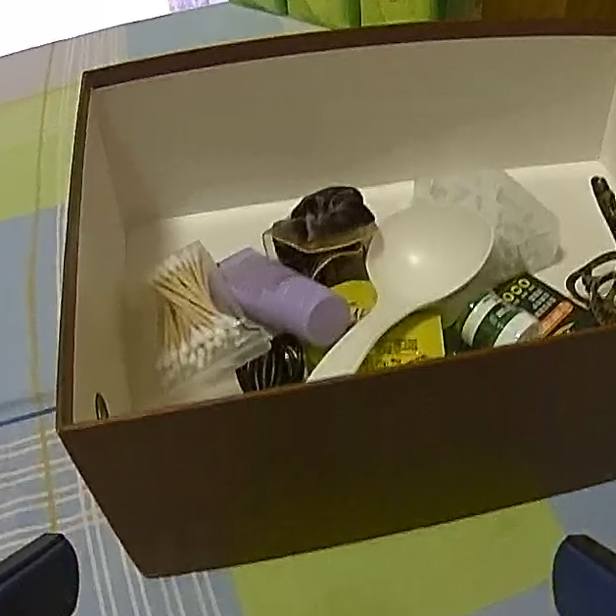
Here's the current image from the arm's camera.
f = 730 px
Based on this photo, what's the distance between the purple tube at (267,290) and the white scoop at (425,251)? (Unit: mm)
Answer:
90 mm.
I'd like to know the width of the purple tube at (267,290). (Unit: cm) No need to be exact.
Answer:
3 cm.
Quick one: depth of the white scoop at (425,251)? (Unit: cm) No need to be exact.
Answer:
39 cm.
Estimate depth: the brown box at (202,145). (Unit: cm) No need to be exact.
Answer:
41 cm.
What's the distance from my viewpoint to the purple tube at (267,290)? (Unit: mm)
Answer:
363 mm.
